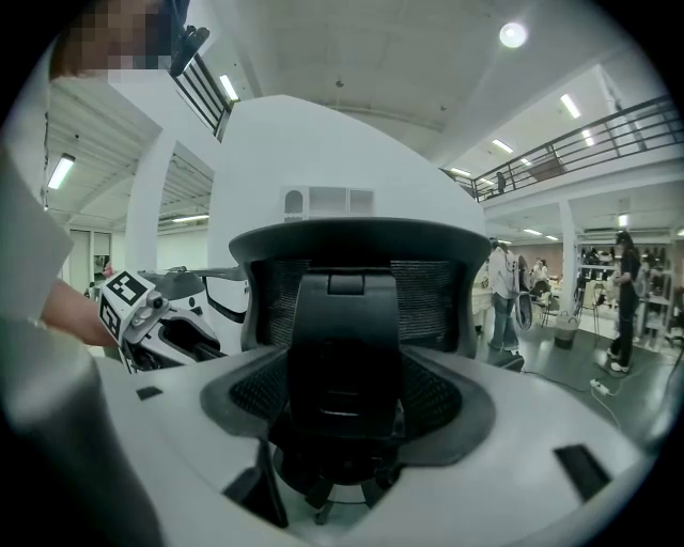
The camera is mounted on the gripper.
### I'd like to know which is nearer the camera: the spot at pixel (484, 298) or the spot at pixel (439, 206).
The spot at pixel (484, 298) is the nearer one.

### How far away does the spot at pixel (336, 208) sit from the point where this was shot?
Maybe 5.6 feet.

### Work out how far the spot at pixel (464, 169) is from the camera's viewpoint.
Around 17.4 feet.

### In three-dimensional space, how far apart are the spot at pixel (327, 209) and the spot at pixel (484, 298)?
Roughly 7.3 feet.

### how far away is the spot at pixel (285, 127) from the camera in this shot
Maybe 5.4 feet.

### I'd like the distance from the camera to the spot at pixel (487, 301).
Roughly 5.4 feet from the viewpoint.

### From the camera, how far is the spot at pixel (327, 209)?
About 5.6 feet from the camera.

